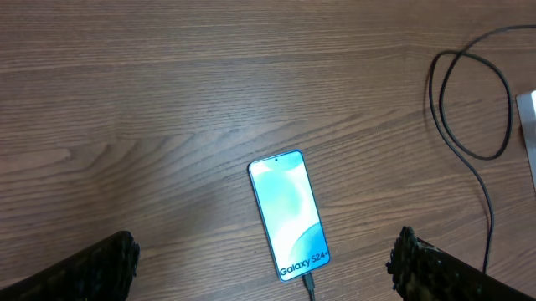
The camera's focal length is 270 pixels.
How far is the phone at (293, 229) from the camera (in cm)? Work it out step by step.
Physical span ≈ 15.7 cm
Edges: (273, 156), (305, 272)
Apparent span = √((305 - 273)² + (272 - 156)²) = 120 px
Depth = focal length × physical span / apparent span = 270 × 15.7 / 120 = 35.3 cm
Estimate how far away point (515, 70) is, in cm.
51.8
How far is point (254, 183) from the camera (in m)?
0.343
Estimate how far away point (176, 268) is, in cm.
31.6
